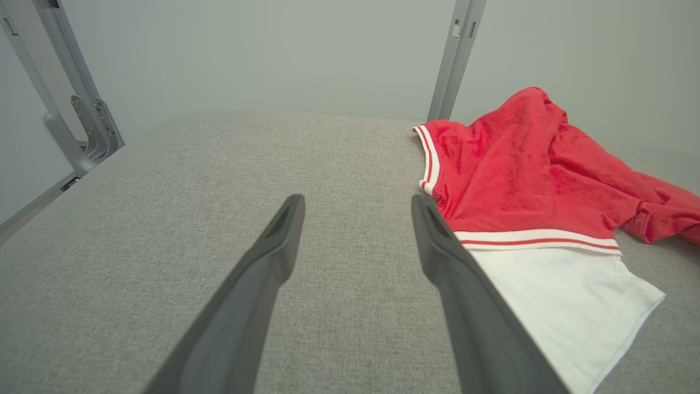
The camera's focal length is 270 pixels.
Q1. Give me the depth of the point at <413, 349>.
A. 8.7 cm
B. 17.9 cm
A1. B

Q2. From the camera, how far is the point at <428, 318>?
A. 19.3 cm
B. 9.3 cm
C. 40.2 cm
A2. A

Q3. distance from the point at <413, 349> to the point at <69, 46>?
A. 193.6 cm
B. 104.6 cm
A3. B

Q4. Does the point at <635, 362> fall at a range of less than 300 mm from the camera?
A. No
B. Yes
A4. B

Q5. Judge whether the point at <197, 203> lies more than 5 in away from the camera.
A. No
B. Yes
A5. B

